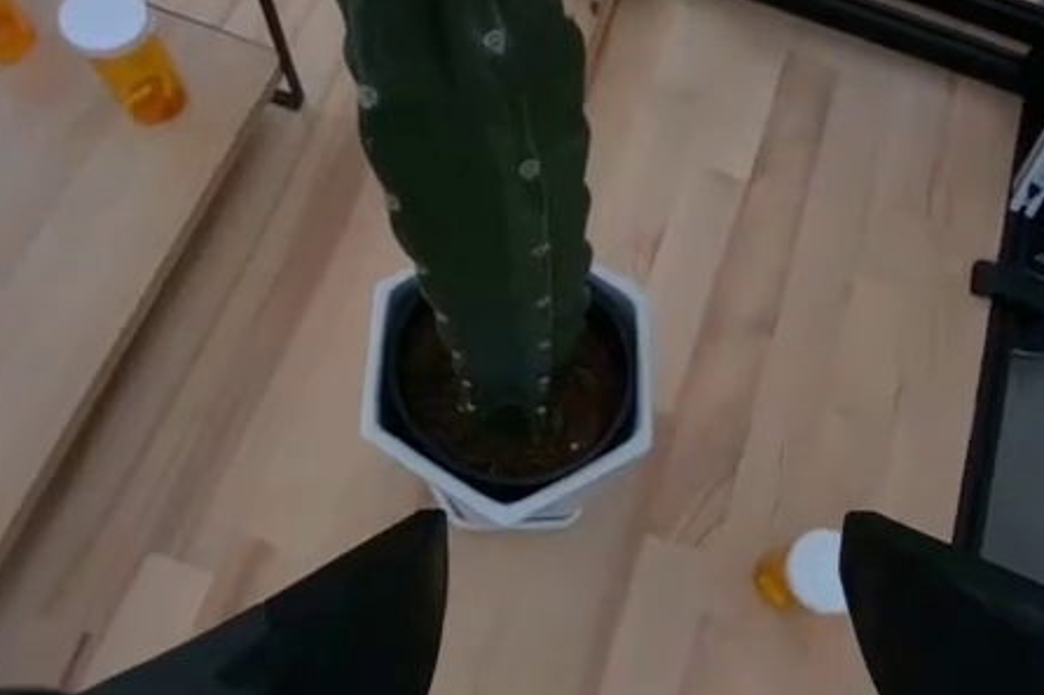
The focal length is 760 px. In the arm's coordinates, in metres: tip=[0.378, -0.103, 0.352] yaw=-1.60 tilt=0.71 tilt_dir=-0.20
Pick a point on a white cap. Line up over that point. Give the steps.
White cap: at (813, 579)
Where the gripper would land: (519, 660)
Error right in the picture ≈ 0.155 m
Error up in the picture ≈ 0.041 m
Picture right, in the arm's axes = (cos(yaw), sin(yaw)) = (cos(-1.60), sin(-1.60)) = (-0.029, -1.000)
Picture up, in the arm's axes = (-sin(yaw), cos(yaw)) = (1.000, -0.029)
Move = error right · picture right + error up · picture up = 0.155 · (-0.029, -1.000) + 0.041 · (1.000, -0.029) = (0.037, -0.156) m
Target = tip + move = (0.378, -0.103) + (0.037, -0.156) = (0.415, -0.259) m
Length of the move = √(0.037² + (-0.156)²) = 0.160 m
Lined up before the move (within 0.02 m)? 0.160 ≥ 0.02, so no
